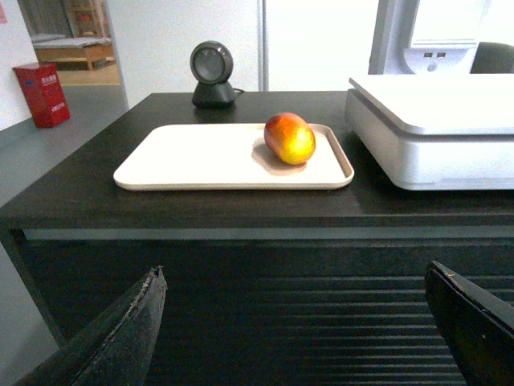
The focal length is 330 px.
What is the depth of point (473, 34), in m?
0.56
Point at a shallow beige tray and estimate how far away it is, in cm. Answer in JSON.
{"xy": [185, 157], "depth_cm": 47.7}
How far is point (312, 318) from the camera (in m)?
0.40
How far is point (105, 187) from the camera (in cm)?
40.6
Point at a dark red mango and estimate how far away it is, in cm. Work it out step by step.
Pixel: (290, 138)
Endpoints: (276, 155), (304, 120)
Span in the image = sqrt((304 - 276)**2 + (155 - 120)**2) = 45 px
Actual span ~ 6.2 cm
Depth = focal length * actual span / span in the image = 330 * 6.2 / 45 = 45.5 cm
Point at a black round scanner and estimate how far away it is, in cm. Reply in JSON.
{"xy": [212, 73], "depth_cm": 69.6}
